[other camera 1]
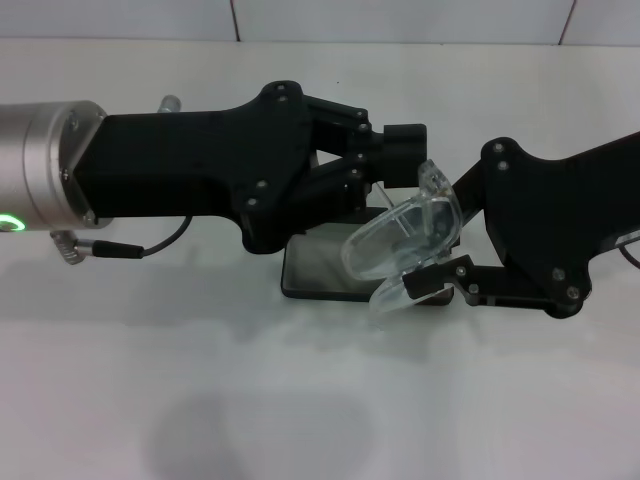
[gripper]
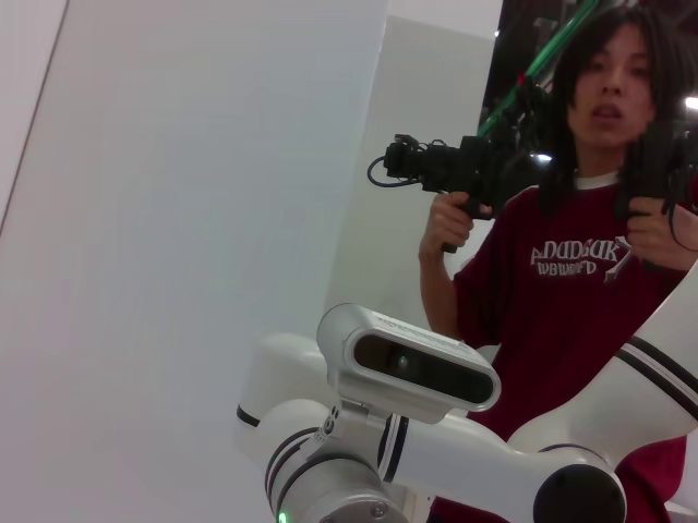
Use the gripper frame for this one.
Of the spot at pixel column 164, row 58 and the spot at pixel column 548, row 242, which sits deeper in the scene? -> The spot at pixel column 548, row 242
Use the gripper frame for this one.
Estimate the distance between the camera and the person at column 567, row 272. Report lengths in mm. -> ~1054 mm
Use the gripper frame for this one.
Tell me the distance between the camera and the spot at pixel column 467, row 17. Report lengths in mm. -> ~1918 mm
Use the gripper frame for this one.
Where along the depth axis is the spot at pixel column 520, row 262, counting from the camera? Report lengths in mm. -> ~1125 mm
